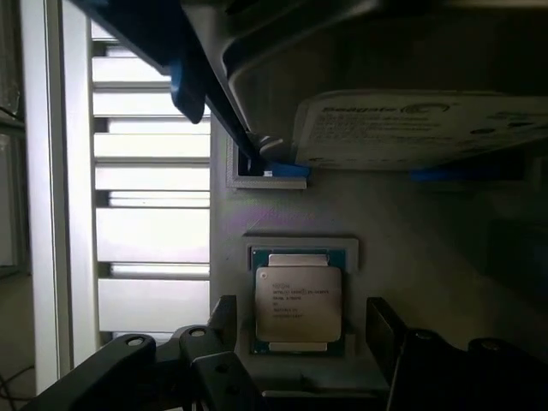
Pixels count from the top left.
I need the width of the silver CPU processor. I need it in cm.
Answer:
Around 4.2 centimeters across.
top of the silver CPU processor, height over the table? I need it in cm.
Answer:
Its top is 1.8 centimeters up.
